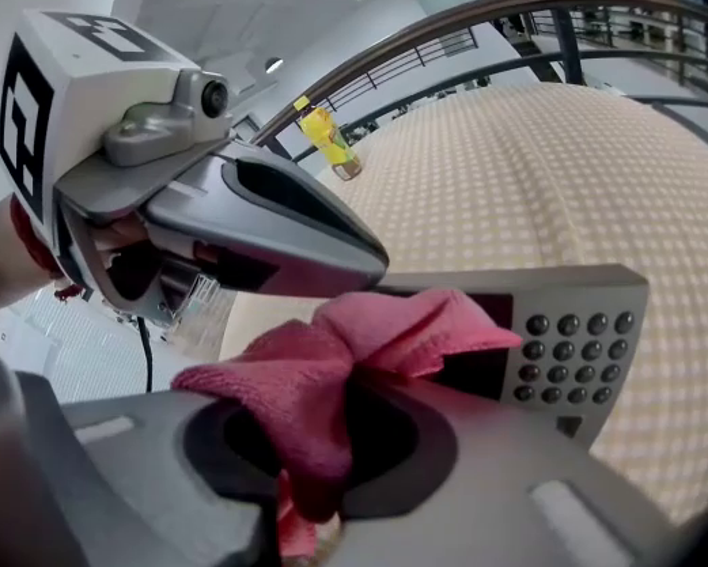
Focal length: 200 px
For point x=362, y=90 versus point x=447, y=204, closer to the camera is point x=447, y=204.
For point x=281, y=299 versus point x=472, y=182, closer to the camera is point x=472, y=182.
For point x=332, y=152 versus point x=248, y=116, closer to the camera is point x=332, y=152.
